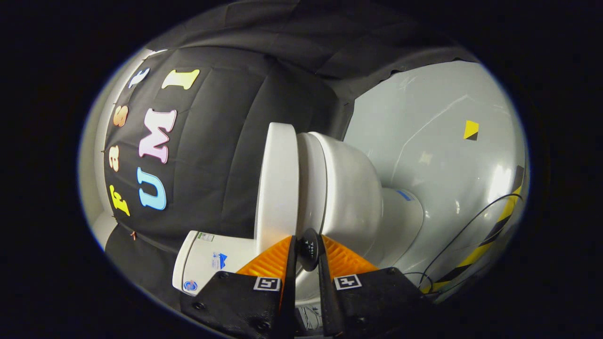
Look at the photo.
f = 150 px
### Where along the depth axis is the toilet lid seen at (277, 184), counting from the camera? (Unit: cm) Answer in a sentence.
The camera is separated from the toilet lid seen at (277, 184) by 12.5cm.

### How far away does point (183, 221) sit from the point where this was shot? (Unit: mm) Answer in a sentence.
The distance from the camera to point (183, 221) is 718mm.

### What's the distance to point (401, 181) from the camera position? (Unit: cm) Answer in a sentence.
The distance between the lens and point (401, 181) is 30.6cm.

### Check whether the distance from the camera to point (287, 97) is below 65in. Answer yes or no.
yes

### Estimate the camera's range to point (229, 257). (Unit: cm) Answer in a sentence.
The camera is separated from point (229, 257) by 34.8cm.

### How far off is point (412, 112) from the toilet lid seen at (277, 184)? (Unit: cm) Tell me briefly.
Straight-line distance, the toilet lid seen at (277, 184) to point (412, 112): 38.3cm.

